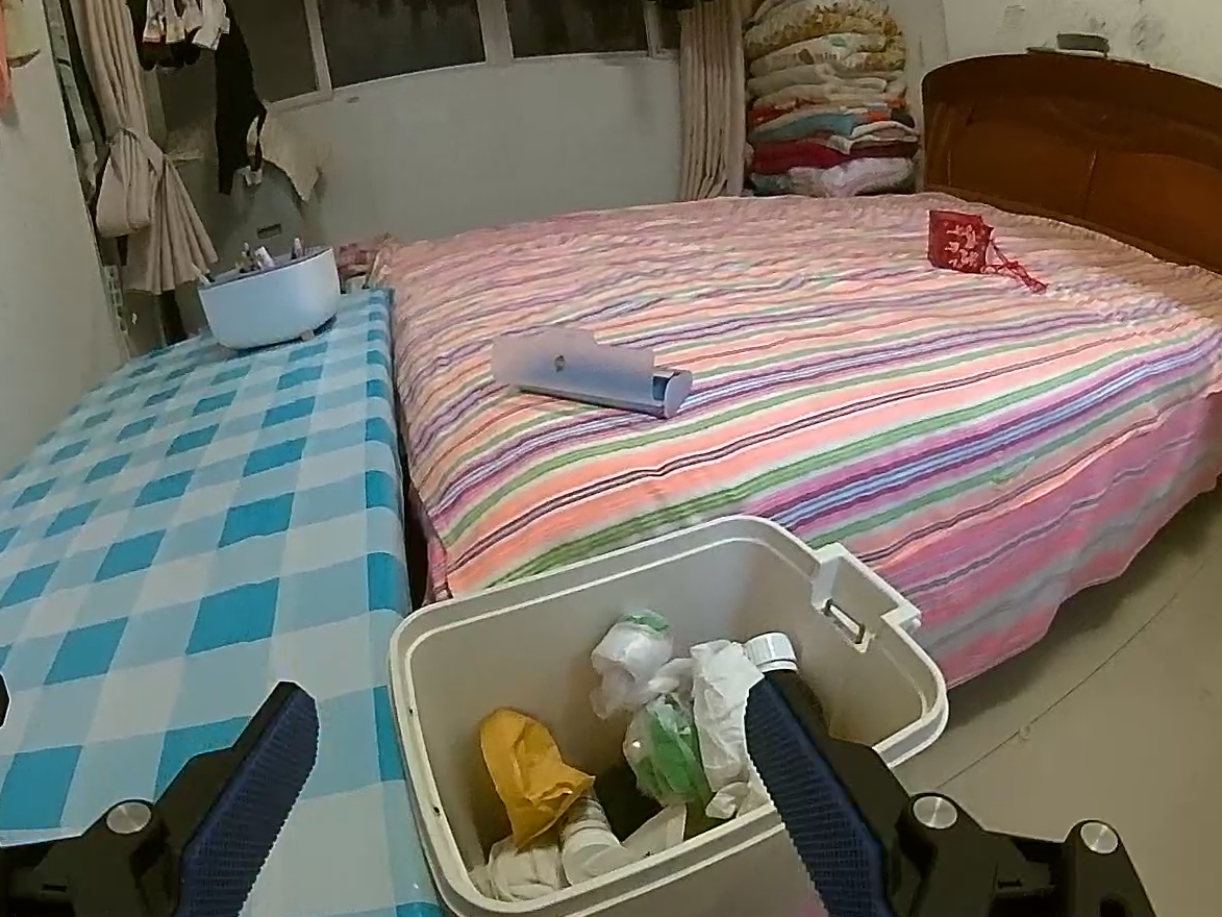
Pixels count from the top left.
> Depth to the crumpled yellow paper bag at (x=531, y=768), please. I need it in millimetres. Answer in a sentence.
Measured from the camera, the crumpled yellow paper bag at (x=531, y=768) is 318 mm away.
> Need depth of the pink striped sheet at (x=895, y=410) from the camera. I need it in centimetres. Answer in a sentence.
In this image, the depth of the pink striped sheet at (x=895, y=410) is roughly 45.6 cm.
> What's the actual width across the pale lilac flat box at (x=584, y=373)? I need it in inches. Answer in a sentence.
A gripper closing on the pale lilac flat box at (x=584, y=373) needs an opening of about 1.9 in.
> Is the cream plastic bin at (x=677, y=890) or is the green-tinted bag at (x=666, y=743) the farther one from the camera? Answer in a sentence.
Of the cream plastic bin at (x=677, y=890) and the green-tinted bag at (x=666, y=743), the camera is farther from the green-tinted bag.
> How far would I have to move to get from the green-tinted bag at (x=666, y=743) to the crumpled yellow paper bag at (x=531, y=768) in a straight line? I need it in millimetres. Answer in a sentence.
A string stretched from the green-tinted bag at (x=666, y=743) to the crumpled yellow paper bag at (x=531, y=768) would measure 77 mm.
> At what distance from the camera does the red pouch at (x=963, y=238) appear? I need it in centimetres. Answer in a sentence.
In this image, the depth of the red pouch at (x=963, y=238) is roughly 79.2 cm.
